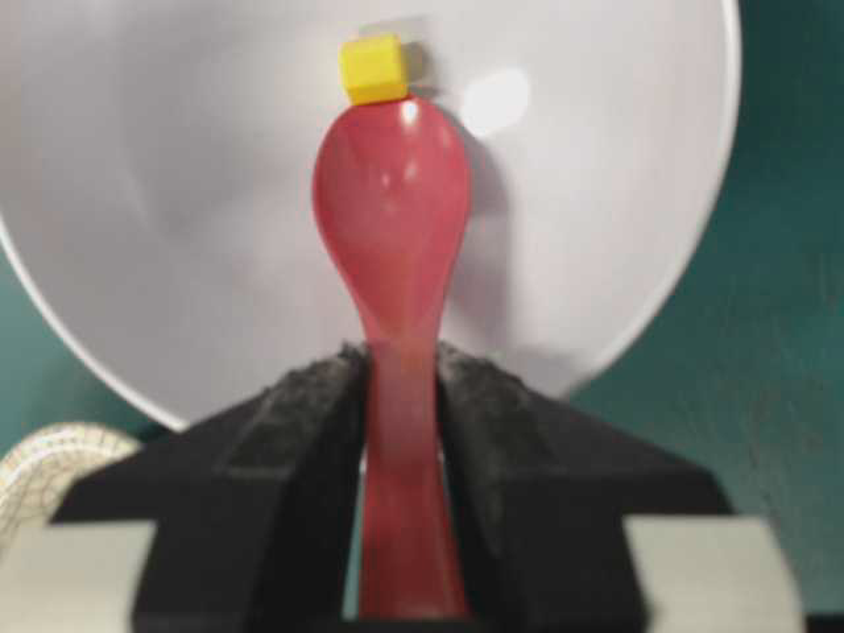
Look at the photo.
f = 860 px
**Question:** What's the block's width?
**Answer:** ~1.6 cm.

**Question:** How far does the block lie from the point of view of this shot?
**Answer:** ~19.9 cm.

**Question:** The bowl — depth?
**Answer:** ~20.9 cm.

